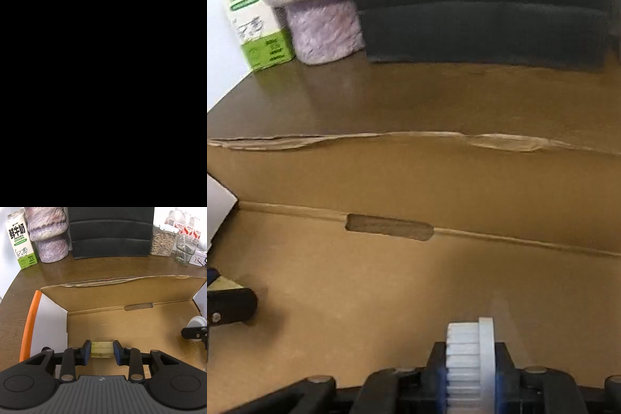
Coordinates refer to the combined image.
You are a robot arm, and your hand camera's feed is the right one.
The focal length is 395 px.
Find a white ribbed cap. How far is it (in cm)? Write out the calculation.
Location: (469, 370)
Edge pixels: (446, 372), (495, 372)
Apparent size = 495 - 446 = 49 px
True size ≈ 1.3 cm
Distance = focal length × true size / apparent size = 395 × 1.3 / 49 = 10.5 cm
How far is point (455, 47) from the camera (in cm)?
35.3
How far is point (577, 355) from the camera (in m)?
0.177
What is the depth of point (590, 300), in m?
0.192
